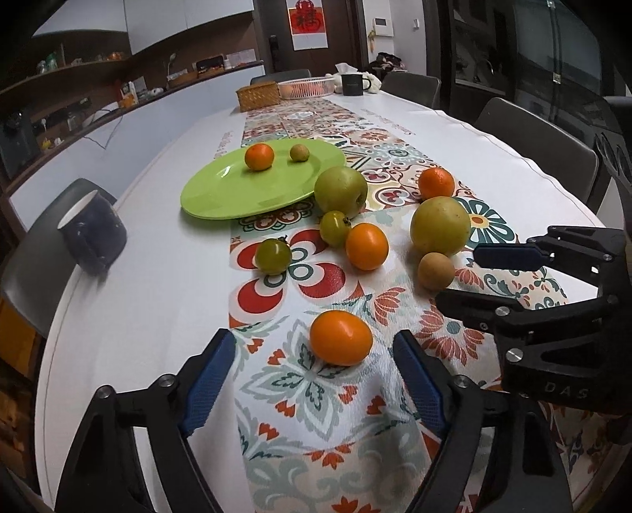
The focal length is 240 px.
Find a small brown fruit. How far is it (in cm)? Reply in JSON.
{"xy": [299, 152], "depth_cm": 30.2}
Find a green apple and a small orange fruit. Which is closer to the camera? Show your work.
Green apple: pixel (341, 190), depth ≈ 19.3 cm
Small orange fruit: pixel (341, 336), depth ≈ 12.0 cm
Comparison: 12.0 < 19.3
Answer: small orange fruit
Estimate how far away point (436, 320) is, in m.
0.14
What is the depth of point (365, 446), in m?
0.10
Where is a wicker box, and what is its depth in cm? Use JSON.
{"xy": [259, 97], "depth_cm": 72.5}
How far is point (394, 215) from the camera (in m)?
0.22
